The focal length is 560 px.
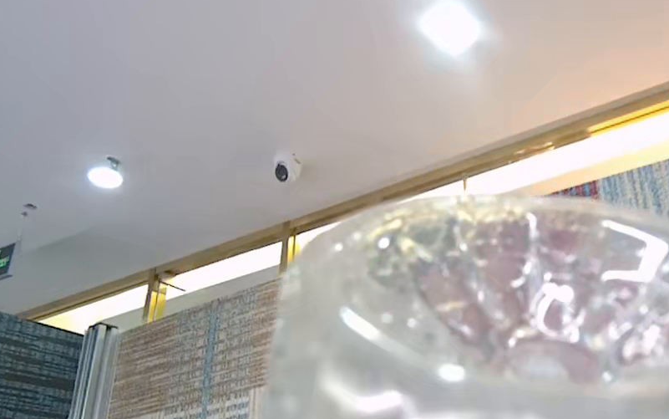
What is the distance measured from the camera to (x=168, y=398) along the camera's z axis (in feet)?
2.773

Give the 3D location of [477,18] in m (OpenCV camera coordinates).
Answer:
(0.462, -0.565, 1.810)

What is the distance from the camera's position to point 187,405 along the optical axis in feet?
2.676

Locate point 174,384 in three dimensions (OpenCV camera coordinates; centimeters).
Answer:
(-20.7, 22.9, 84.9)

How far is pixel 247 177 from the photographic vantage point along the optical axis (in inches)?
102.12

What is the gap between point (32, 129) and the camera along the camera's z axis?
7.941ft

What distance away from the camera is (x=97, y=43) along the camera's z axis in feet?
6.755

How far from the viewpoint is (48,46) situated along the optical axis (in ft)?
6.850

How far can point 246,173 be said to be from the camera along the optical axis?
8.460 ft

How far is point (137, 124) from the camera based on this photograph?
7.727 feet

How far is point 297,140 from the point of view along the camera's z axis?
7.795 feet
